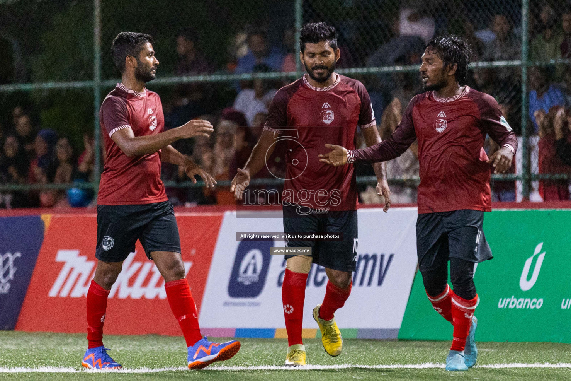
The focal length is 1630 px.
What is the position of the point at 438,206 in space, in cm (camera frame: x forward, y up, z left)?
(1031, -10, -97)

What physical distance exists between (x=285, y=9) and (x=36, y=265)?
5.31m

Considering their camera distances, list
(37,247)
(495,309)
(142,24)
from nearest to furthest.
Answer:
(495,309)
(37,247)
(142,24)

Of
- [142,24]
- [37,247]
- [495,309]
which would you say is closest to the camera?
[495,309]

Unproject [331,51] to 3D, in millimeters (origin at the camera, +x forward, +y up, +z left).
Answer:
(10882, 928, -306)

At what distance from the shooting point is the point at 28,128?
67.6 ft

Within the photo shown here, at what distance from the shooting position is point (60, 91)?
74.9ft

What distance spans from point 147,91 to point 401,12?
651 centimetres

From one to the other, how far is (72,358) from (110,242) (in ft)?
4.46

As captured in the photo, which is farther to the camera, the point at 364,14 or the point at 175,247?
the point at 364,14

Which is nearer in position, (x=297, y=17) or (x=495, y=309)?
(x=495, y=309)

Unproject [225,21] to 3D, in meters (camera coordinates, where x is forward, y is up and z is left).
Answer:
(20.19, 2.09, 0.74)

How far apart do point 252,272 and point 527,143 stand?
9.09ft

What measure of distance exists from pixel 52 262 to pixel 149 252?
535 cm

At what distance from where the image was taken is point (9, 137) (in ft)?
66.9

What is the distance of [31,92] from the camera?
2134 centimetres

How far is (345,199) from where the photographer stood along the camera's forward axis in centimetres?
1101

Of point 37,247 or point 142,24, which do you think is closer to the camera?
point 37,247

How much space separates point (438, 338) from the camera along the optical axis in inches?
534

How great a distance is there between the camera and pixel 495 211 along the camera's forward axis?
45.4 ft

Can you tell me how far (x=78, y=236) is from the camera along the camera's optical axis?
15747 mm

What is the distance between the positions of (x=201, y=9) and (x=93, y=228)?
536cm

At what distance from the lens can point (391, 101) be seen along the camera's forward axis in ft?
53.7
